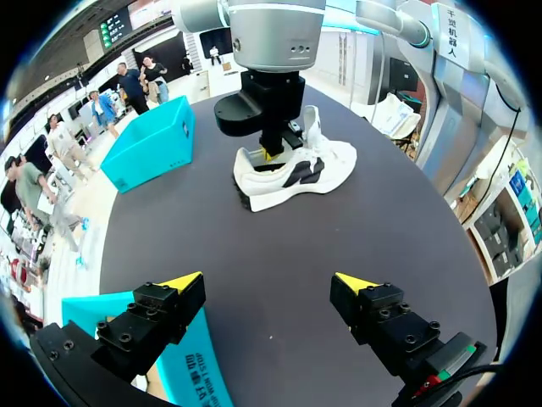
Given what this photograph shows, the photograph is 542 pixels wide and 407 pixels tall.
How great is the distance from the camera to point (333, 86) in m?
3.001

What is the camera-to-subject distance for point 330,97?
70.5 cm

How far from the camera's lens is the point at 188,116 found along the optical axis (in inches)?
22.73

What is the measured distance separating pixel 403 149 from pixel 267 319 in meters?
1.589

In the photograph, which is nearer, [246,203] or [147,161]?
[246,203]

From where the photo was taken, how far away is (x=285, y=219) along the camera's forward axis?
0.349 meters

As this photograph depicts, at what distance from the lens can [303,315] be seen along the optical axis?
242mm

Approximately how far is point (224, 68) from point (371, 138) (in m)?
6.248

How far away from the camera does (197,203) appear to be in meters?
0.399

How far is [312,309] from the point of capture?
0.804ft

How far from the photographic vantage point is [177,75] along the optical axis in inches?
187.68

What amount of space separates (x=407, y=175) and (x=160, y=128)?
98.4cm

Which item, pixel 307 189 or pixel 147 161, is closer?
pixel 307 189

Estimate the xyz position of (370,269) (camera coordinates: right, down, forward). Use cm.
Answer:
(17.9, 10.9, 26.9)

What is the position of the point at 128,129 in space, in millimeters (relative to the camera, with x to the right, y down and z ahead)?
(-619, -344, 547)

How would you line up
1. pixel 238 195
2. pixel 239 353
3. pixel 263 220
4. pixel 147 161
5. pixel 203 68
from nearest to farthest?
pixel 239 353
pixel 263 220
pixel 238 195
pixel 147 161
pixel 203 68

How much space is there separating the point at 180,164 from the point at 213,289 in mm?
388

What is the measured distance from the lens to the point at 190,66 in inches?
188.44

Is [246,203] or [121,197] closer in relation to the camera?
[246,203]

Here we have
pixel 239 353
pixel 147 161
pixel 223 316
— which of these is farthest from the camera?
pixel 147 161

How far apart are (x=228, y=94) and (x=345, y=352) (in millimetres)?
1151

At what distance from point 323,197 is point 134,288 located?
18.43 inches

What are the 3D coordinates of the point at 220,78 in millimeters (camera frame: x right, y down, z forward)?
(-1453, -3840, 4173)
